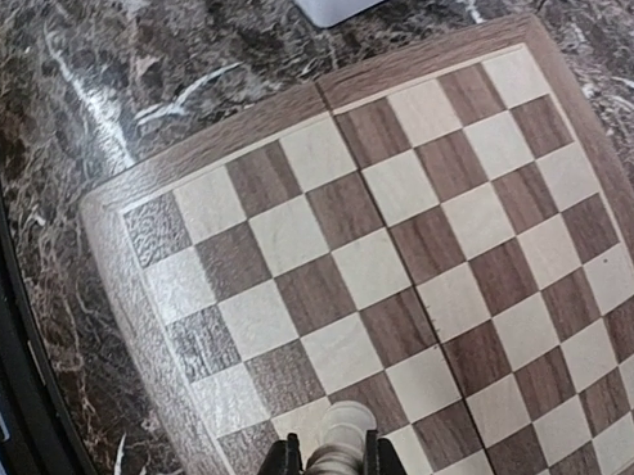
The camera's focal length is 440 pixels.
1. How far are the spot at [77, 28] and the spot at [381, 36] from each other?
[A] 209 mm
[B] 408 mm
A
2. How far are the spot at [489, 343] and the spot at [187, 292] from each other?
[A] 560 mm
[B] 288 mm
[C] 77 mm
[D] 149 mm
D
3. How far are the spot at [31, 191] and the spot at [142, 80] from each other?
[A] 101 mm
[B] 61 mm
A
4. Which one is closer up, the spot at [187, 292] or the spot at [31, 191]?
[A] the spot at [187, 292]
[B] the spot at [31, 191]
A
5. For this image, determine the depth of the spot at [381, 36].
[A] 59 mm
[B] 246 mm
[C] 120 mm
B
